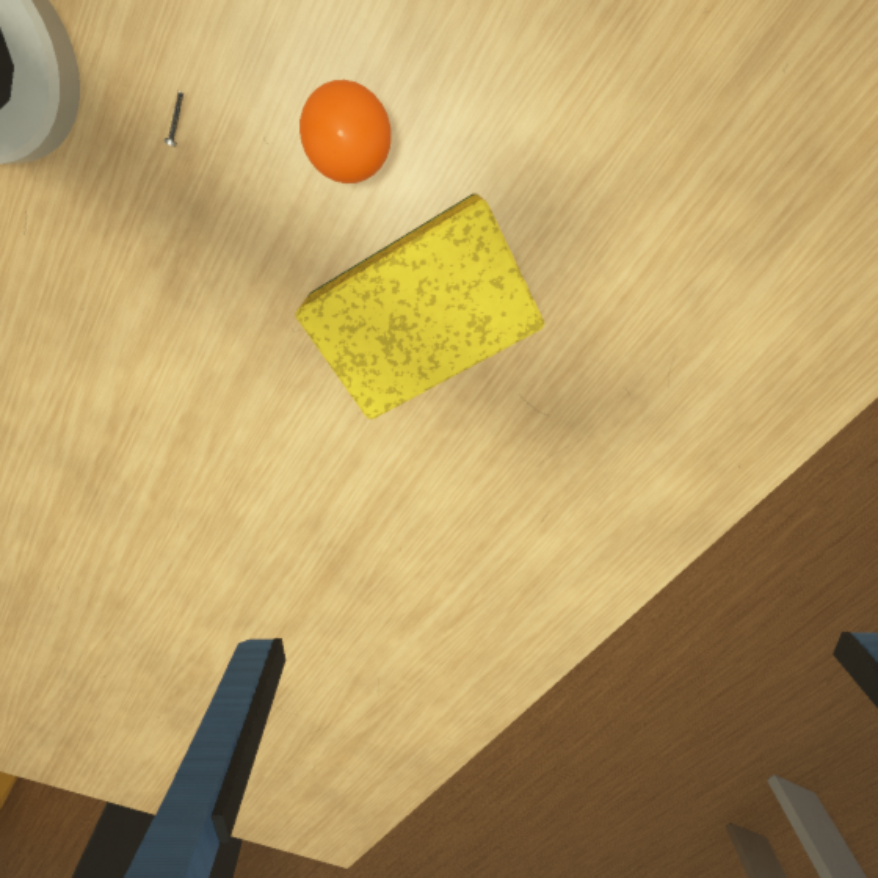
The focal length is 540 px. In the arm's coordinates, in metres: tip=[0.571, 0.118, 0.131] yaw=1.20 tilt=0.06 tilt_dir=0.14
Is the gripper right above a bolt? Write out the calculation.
Bolt: pixel (174, 121)
Going straight down, the gripper lands at: (471, 331)
Gap right in the image ≈ -0.144 m
Gap up in the image ≈ 0.099 m
Image right, in the arm's axes = (cos(yaw), sin(yaw)) = (cos(1.20), sin(1.20)) = (0.362, 0.932)
Image up, in the arm's axes = (-sin(yaw), cos(yaw)) = (-0.932, 0.362)
Move = gap right × image right + gap up × image up = -0.144 × (0.362, 0.932) + 0.099 × (-0.932, 0.362) = (-0.144, -0.098) m
New position = tip + move = (0.571, 0.118) + (-0.144, -0.098) = (0.427, 0.020) m
Distance to move = √((-0.144)² + (-0.098)²) = 0.174 m
Lined up (within 0.02 m)? 0.174 ≥ 0.02, so no
